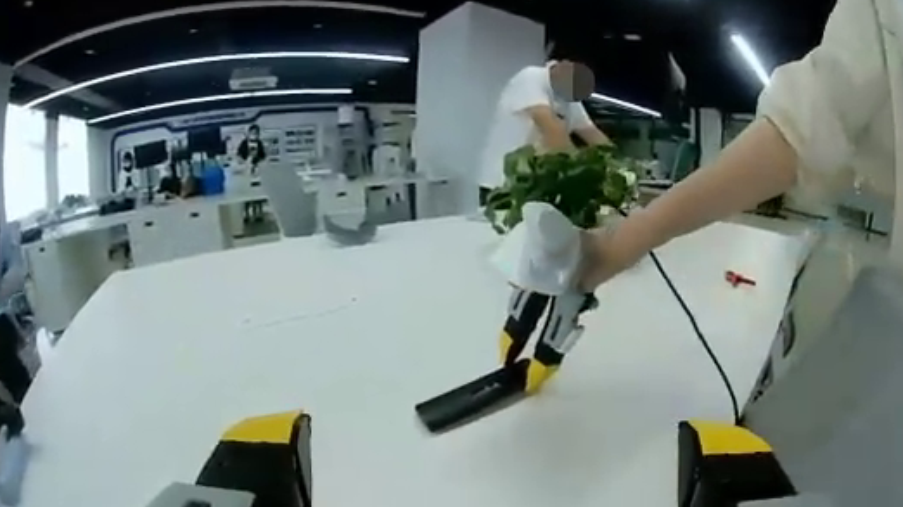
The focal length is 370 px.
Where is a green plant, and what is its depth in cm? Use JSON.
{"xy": [580, 182], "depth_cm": 82.5}
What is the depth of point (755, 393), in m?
0.33
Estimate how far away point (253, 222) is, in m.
2.84
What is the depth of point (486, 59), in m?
2.82
